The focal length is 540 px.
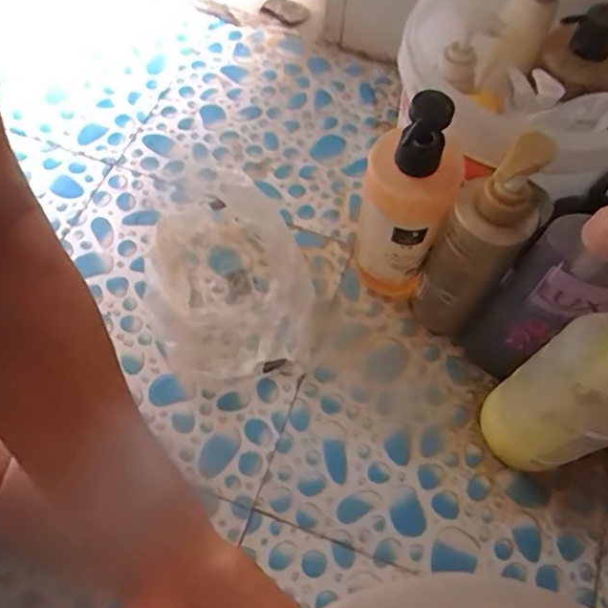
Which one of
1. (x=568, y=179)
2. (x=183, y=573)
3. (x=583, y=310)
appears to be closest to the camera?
(x=183, y=573)

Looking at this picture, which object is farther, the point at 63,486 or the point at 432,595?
the point at 432,595

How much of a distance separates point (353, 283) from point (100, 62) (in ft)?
1.520

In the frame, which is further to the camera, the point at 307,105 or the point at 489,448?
the point at 307,105

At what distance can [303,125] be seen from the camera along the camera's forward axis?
0.699 m

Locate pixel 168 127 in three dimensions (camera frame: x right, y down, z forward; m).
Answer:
(-0.171, -0.222, 0.687)

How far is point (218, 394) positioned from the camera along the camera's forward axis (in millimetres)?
525

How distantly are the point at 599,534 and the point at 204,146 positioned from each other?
0.594 m

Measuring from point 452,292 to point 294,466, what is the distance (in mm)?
217

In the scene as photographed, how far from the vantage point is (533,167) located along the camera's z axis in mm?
361

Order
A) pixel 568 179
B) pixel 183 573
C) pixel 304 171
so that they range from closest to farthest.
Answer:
1. pixel 183 573
2. pixel 568 179
3. pixel 304 171

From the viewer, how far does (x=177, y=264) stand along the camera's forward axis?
59.5 cm

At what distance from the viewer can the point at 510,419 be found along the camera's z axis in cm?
47.3

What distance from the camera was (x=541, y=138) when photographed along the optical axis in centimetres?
35.6

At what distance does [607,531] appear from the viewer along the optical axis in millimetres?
485

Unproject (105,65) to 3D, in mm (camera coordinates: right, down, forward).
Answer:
(-265, -319, 729)

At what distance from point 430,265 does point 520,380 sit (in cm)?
13.0

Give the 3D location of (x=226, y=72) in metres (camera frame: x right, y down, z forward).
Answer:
(-0.105, -0.314, 0.737)

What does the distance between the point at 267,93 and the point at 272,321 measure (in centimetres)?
34.5

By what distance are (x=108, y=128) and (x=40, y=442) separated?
513 mm

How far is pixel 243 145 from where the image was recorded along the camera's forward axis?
26.77 inches

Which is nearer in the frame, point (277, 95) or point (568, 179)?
point (568, 179)

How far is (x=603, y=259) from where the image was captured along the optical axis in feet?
1.231
